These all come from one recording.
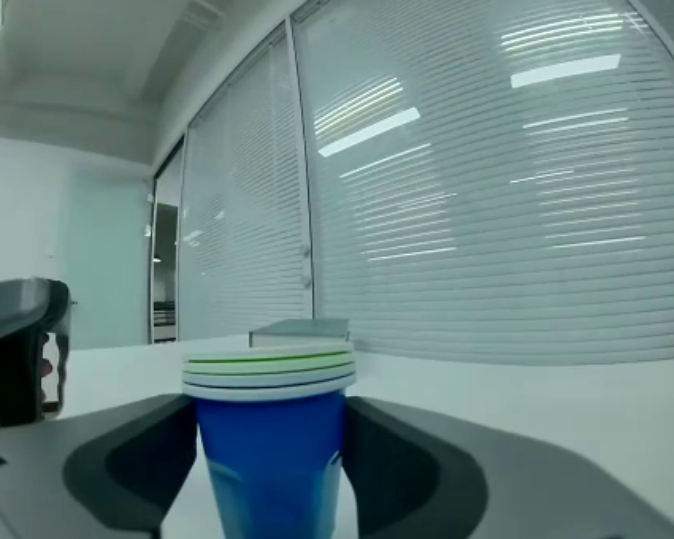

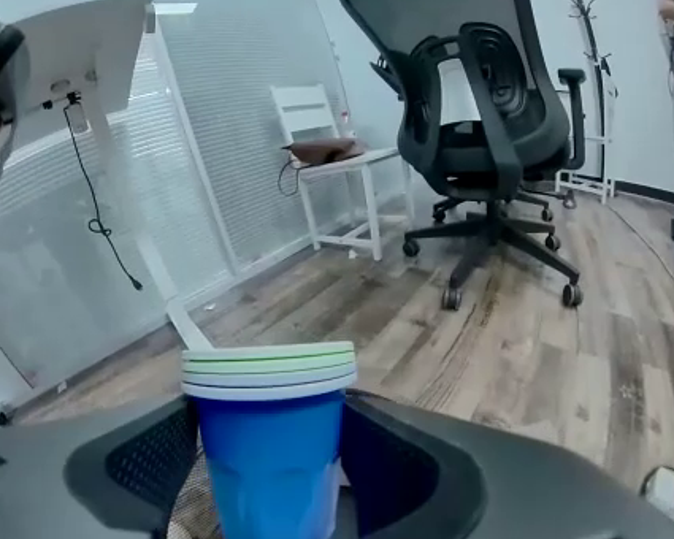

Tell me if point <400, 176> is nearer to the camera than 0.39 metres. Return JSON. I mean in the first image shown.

{"answer": false}

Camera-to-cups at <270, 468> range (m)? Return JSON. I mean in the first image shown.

{"answer_m": 0.061}

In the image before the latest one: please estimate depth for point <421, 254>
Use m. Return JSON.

{"answer_m": 0.579}

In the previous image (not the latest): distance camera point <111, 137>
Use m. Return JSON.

{"answer_m": 1.530}

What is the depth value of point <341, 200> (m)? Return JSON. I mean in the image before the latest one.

{"answer_m": 0.707}

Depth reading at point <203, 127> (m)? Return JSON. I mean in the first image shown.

{"answer_m": 1.277}

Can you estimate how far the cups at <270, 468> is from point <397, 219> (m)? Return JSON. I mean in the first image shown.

{"answer_m": 0.609}

